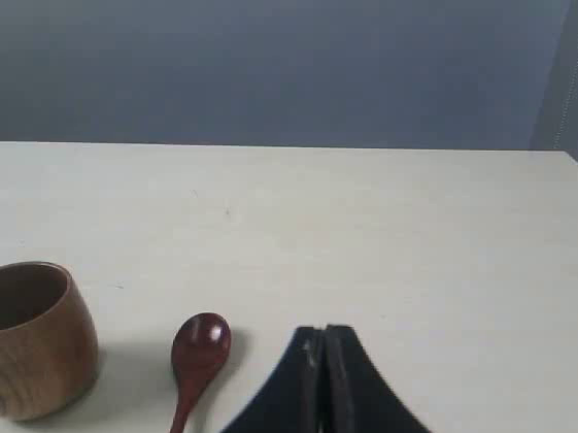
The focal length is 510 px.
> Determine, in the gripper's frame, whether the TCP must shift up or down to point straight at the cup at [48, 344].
down
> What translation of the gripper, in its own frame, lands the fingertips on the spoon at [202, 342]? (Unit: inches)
3.4 left, 5.1 down, 8.1 forward
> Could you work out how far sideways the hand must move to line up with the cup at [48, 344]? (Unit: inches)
6.1 left
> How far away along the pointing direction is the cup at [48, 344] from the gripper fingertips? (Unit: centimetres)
14.6
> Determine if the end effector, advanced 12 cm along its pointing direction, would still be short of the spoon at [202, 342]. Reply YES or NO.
YES
